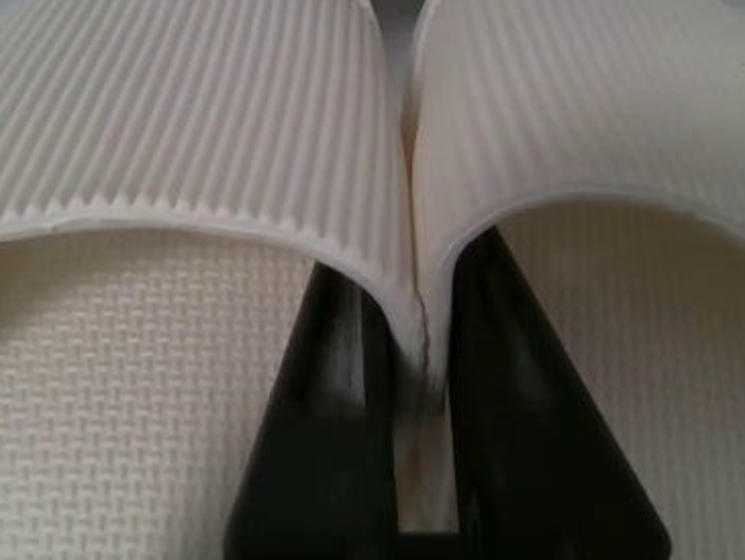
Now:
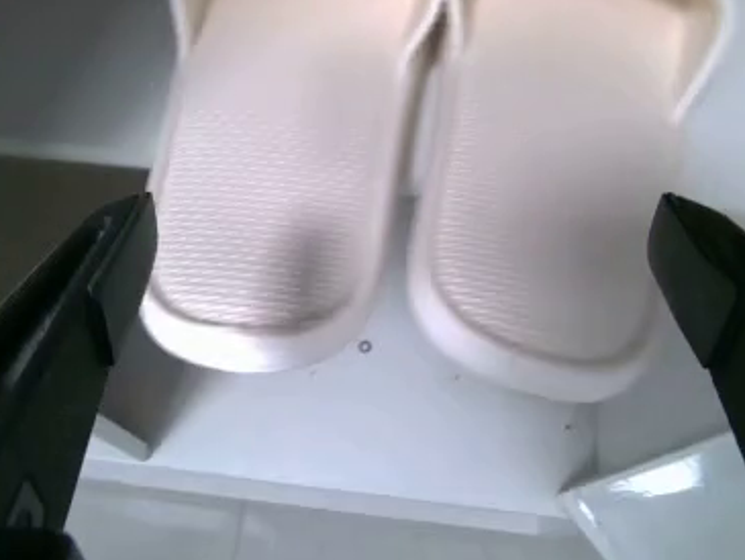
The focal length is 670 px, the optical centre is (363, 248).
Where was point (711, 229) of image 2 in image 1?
on the gripper
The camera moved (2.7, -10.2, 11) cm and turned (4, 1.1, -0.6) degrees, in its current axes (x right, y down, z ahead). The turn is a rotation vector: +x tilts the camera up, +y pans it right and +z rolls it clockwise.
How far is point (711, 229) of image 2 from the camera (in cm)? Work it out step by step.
Same point in image 1: it moves with the camera, so can't triangulate
Estimated depth ≈ 10.8 cm
